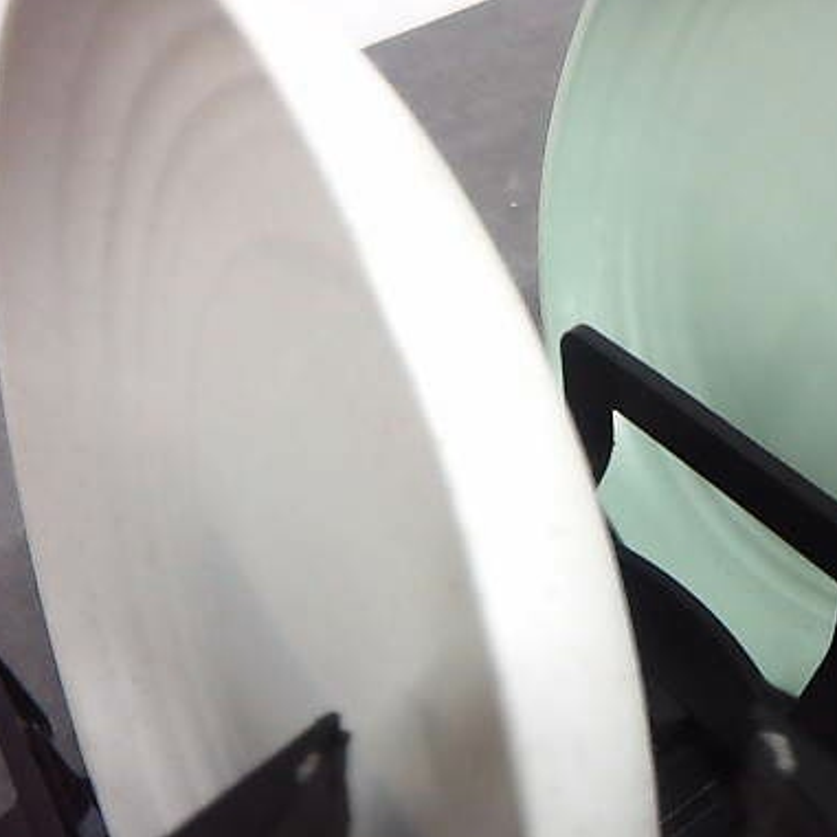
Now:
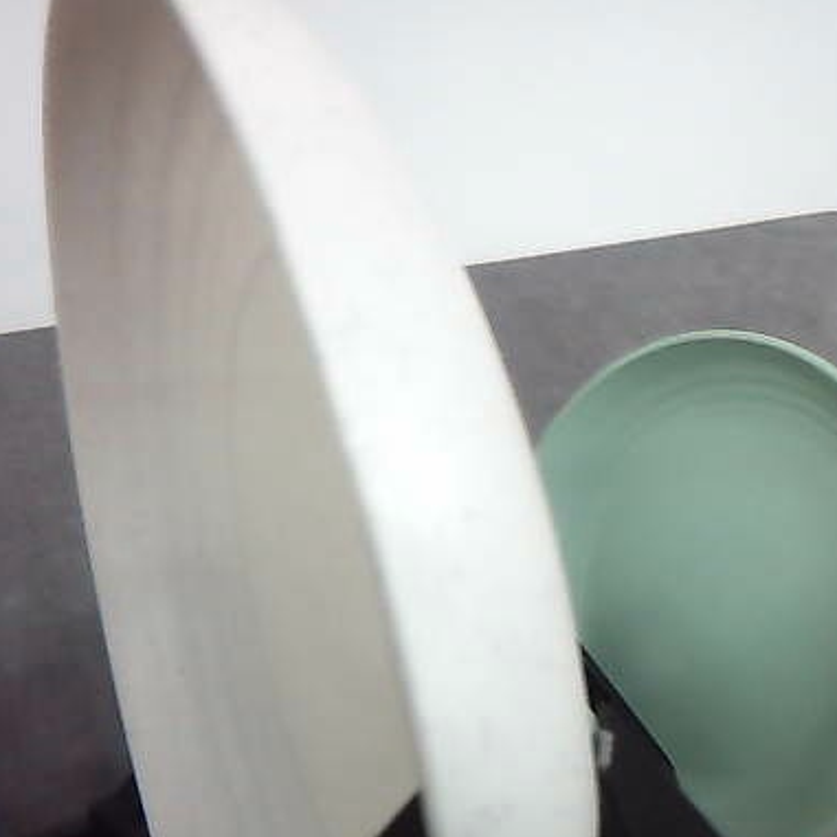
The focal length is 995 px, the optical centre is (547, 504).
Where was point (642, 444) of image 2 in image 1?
[725, 49]
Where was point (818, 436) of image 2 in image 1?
out of view
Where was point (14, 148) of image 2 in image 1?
out of view
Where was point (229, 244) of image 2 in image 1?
out of view
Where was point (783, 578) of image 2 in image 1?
out of view
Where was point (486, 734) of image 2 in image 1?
moved
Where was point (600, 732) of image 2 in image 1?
on the gripper
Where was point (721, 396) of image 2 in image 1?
out of view
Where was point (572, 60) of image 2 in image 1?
out of view
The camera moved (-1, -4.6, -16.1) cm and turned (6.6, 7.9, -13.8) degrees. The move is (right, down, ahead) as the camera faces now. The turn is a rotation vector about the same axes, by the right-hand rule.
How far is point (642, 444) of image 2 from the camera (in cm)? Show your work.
Same point in image 1: (725, 49)
Lens distortion: small
Corrected for the turn = (725, 49) rotated by (-6.6, -7.9, 13.8) degrees = (666, 224)
Parallax in y = 224 - 444 = -220 px
Pixels from centre = 224 - 504 = -280 px
Depth = (focal length * move down - pixels from centre * move ahead) / parallax = (995 * (-4.6) - (-280) * (-16.1)) / (-220) = (-4577 - 4508) / (-220) = -9085 / (-220) = 41.3 cm
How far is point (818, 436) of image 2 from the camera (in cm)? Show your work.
Same point in image 1: out of view, so can't triangulate
Depth ~ 35.8 cm
